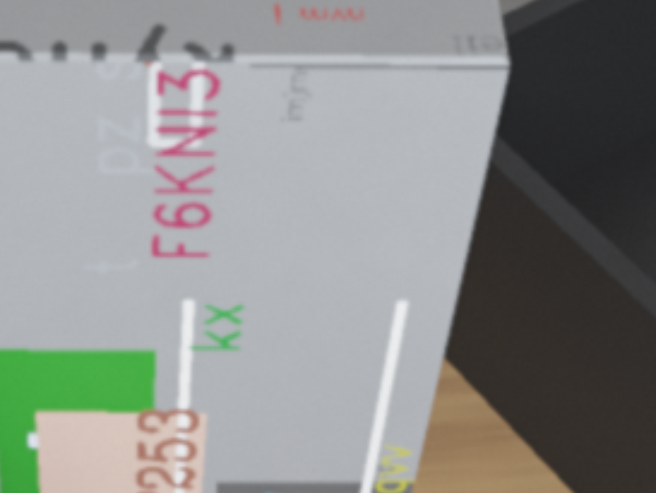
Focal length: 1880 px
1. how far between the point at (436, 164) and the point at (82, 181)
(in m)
0.052 m.
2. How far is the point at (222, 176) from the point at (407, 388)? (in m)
0.063 m.
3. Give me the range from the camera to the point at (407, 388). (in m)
0.323 m.
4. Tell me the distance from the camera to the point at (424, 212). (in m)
0.289 m.
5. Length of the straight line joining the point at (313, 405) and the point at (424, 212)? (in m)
0.052 m.
